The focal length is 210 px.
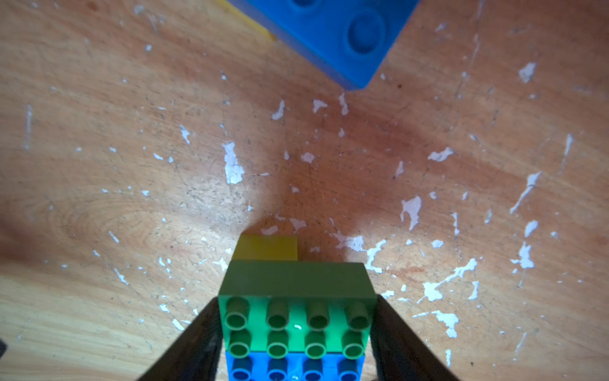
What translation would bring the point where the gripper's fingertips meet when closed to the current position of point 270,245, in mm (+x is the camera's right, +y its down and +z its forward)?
(-15, -21, 18)

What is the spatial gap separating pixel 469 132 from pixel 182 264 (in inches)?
6.56

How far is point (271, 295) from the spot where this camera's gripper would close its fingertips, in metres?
0.02

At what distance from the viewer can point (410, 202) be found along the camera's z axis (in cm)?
11.4

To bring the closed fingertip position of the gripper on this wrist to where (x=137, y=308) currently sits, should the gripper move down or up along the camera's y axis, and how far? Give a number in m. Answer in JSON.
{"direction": "down", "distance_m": 0.024}

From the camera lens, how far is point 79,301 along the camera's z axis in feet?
0.45

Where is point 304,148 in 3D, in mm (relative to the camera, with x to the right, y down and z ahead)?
(3, -17, 103)

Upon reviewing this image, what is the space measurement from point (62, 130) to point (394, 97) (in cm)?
15.4

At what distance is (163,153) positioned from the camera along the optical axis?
104 mm

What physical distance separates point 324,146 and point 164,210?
0.09m

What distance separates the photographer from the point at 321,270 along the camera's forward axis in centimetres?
9.4

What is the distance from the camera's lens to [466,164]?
0.352 feet

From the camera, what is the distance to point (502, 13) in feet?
0.28

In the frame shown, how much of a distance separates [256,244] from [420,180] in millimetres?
91

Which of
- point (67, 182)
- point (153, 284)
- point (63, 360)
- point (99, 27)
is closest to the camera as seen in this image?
point (99, 27)

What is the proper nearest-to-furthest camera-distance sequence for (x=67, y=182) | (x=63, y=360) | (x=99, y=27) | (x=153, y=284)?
1. (x=99, y=27)
2. (x=67, y=182)
3. (x=153, y=284)
4. (x=63, y=360)

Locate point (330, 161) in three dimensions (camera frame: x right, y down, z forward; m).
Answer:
(0.016, -0.011, 0.106)

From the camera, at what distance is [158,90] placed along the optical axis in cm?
9.4

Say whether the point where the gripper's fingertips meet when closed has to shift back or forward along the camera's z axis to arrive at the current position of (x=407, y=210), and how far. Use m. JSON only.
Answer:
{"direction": "forward", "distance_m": 0.021}

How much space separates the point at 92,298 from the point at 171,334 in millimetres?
54

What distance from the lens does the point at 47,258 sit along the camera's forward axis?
0.410 ft

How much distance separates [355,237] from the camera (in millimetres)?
121

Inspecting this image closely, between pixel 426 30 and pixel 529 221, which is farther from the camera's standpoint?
pixel 529 221

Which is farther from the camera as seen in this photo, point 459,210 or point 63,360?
point 63,360

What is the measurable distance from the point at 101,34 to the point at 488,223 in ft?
0.67

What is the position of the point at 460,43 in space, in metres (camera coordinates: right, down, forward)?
(0.068, -0.055, 0.089)
